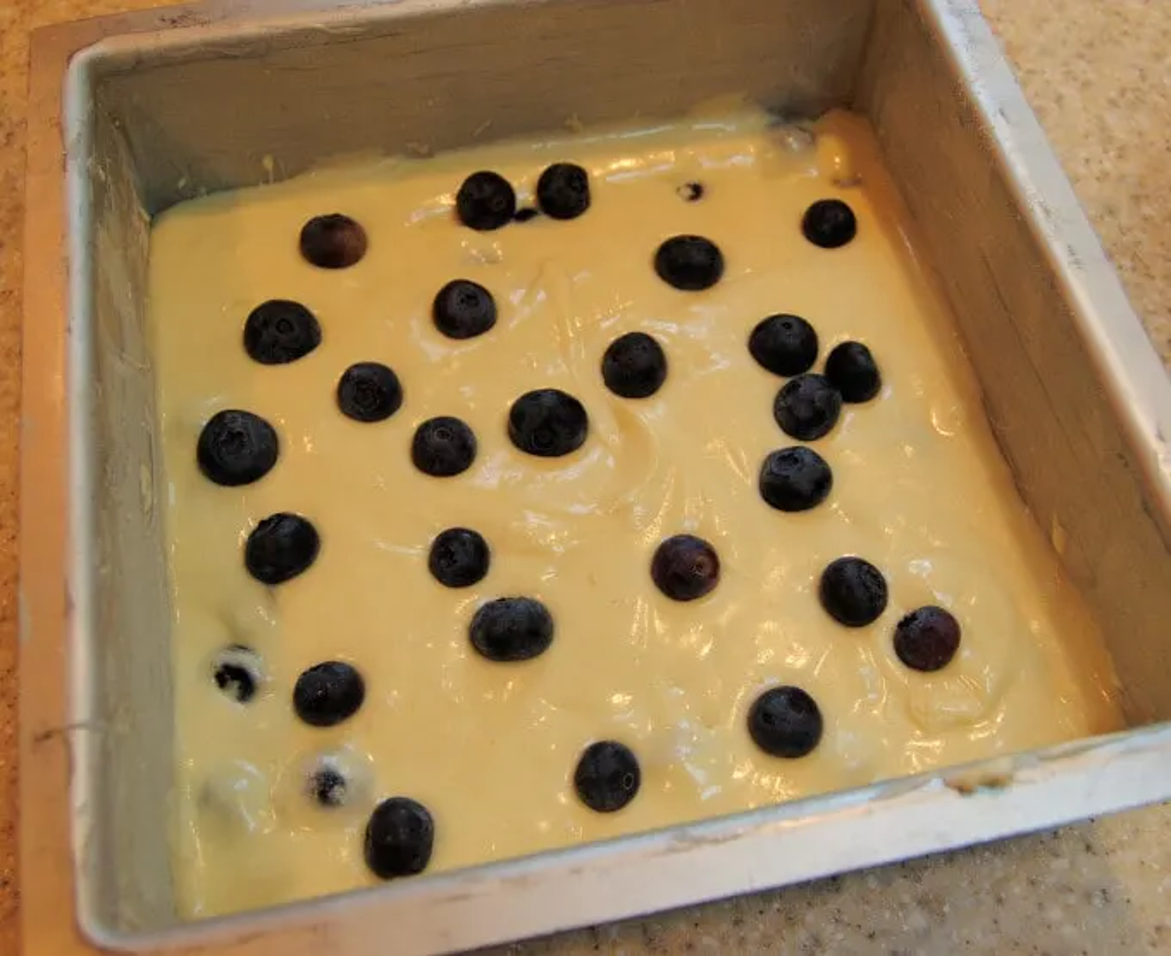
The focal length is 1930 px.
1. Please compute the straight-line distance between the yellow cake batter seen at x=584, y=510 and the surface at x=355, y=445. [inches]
about 2.2 in
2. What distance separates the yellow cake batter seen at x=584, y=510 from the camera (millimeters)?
about 434 mm
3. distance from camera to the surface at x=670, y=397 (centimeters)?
about 44.9 cm
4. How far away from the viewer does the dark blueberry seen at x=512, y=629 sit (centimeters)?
about 41.1 cm
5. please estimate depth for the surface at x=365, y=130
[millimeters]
about 470 mm
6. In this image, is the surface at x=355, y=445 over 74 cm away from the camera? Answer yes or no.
no
